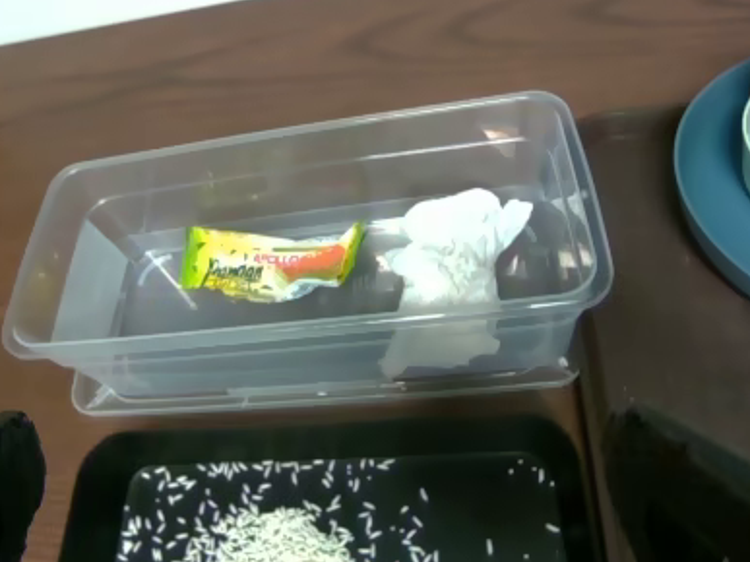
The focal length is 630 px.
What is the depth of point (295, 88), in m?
0.553
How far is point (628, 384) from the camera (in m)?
0.347
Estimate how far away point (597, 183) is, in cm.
42.5
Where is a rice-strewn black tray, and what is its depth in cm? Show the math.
Location: (479, 520)
Endpoints: (74, 491), (582, 491)
Span in the image = 582 - 74 = 508 px
Physical span ≈ 28.2 cm
Distance = focal length × physical span / span in the image = 630 × 28.2 / 508 = 35.0 cm
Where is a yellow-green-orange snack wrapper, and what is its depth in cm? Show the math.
Location: (272, 264)
Endpoints: (182, 265), (353, 261)
Span in the image = √((353 - 182)² + (265 - 261)²) = 171 px
Physical span ≈ 11.9 cm
Distance = focal length × physical span / span in the image = 630 × 11.9 / 171 = 43.8 cm
